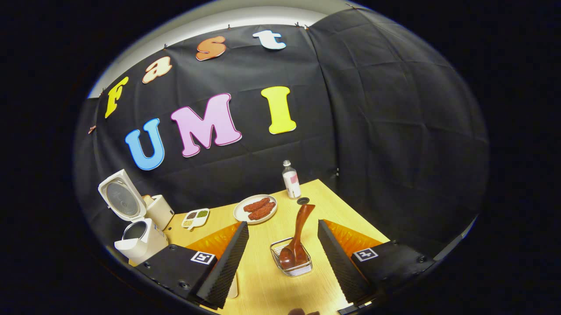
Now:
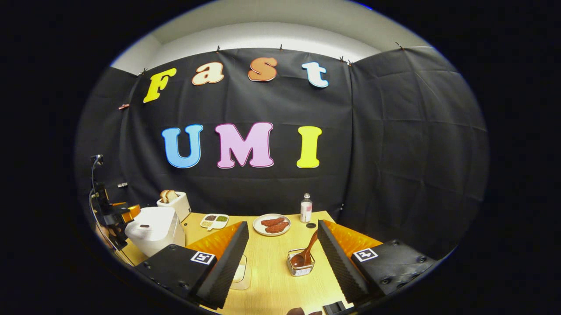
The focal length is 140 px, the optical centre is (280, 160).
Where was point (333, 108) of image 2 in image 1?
[297, 66]
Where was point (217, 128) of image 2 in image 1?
[173, 116]
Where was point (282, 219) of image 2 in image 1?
[267, 199]
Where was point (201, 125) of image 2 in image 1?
[157, 118]
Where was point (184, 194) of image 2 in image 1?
[160, 196]
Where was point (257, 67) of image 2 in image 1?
[204, 47]
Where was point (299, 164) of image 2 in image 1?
[272, 130]
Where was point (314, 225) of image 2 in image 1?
[308, 199]
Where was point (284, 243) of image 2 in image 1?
[272, 231]
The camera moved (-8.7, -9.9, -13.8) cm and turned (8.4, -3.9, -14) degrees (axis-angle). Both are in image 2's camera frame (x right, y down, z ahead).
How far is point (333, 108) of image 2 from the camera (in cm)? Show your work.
In image 1: (297, 66)
Lens distortion: too large to triangulate
Depth ≈ 94.2 cm
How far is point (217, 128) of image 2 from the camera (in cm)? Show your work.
In image 1: (173, 116)
Lens distortion: too large to triangulate
Depth ≈ 79.2 cm
